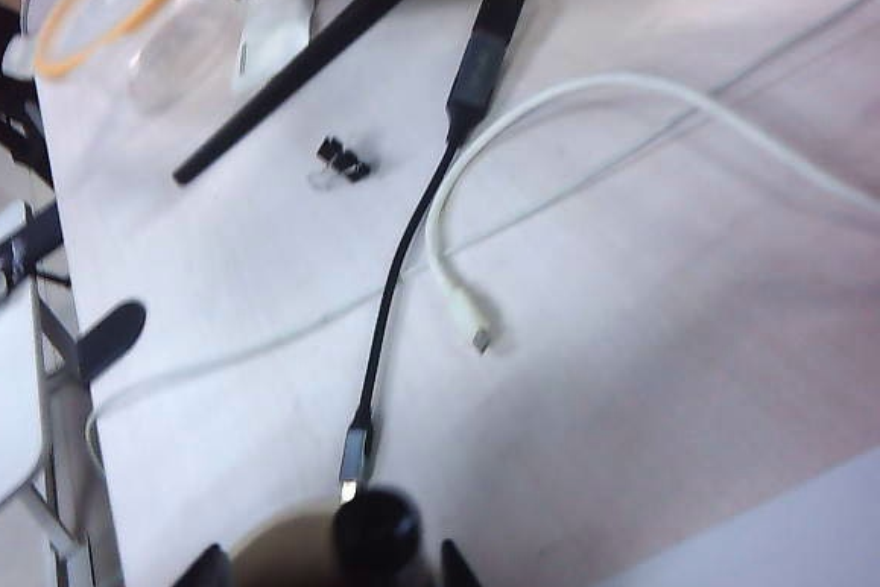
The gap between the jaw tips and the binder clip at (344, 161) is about 28.1 centimetres.
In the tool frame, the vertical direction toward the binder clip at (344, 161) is down.
